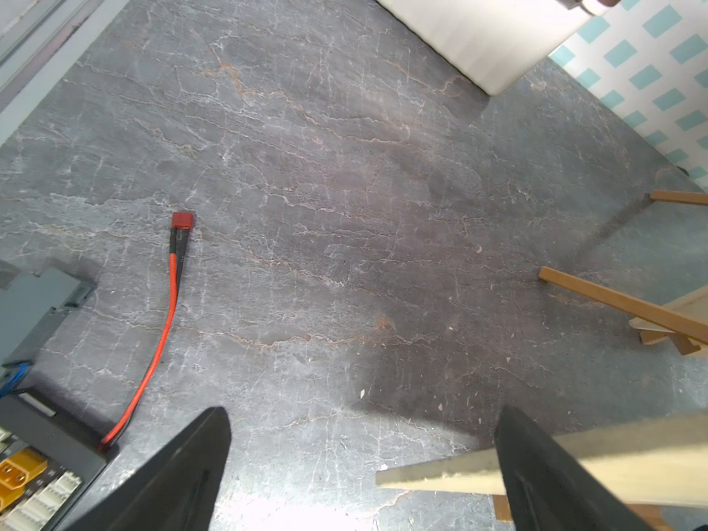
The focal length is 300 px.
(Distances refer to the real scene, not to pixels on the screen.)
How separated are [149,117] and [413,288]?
0.258 m

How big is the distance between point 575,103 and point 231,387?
0.550 metres

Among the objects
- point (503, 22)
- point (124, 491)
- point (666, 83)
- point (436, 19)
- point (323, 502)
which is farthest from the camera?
point (666, 83)

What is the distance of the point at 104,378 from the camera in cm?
19.8

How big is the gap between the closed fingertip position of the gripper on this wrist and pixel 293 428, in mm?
156

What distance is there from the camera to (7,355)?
0.169 meters

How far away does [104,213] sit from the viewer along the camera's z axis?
8.37 inches

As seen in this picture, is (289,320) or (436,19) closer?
(289,320)

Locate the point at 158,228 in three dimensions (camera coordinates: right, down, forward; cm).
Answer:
(-14.5, -2.6, 22.2)

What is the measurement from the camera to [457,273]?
0.303 meters

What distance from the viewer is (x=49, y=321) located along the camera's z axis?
0.184 metres

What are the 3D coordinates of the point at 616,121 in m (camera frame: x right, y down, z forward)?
(0.408, -0.209, 0.446)

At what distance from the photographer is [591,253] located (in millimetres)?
376

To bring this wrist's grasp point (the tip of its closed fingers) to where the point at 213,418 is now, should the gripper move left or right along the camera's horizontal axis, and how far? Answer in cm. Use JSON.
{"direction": "left", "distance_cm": 4.3}

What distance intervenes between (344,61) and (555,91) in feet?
1.034

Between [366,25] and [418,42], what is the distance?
0.066 meters

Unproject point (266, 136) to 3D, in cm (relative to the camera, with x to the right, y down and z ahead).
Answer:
(-7.7, -10.7, 26.1)

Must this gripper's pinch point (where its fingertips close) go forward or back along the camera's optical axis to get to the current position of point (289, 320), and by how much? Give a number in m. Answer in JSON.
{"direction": "forward", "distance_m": 0.145}

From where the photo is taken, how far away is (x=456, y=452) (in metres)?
0.269

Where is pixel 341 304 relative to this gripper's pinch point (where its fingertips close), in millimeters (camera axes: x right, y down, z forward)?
(-12, -17, 161)

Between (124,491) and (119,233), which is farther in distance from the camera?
(119,233)

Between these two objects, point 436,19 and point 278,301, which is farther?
point 436,19

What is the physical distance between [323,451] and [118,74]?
317 millimetres

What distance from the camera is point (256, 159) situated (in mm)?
255

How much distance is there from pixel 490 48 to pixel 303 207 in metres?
0.258

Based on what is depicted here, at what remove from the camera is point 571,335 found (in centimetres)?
34.0

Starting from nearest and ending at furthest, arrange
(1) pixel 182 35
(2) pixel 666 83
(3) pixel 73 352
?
(3) pixel 73 352 < (1) pixel 182 35 < (2) pixel 666 83
